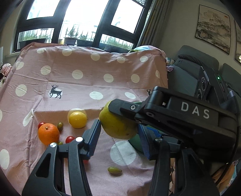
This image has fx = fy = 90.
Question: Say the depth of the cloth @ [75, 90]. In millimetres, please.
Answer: The camera is 401 mm from the cloth @ [75, 90].

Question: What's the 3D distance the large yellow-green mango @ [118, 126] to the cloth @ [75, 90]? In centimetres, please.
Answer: That's roughly 37.1 cm.

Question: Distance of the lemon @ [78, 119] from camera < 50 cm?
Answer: yep

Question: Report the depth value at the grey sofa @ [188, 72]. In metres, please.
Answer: It's 0.748 m away.

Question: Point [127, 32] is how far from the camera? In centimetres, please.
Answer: About 114.0 cm.

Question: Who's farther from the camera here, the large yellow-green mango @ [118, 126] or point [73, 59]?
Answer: The farther one is point [73, 59].

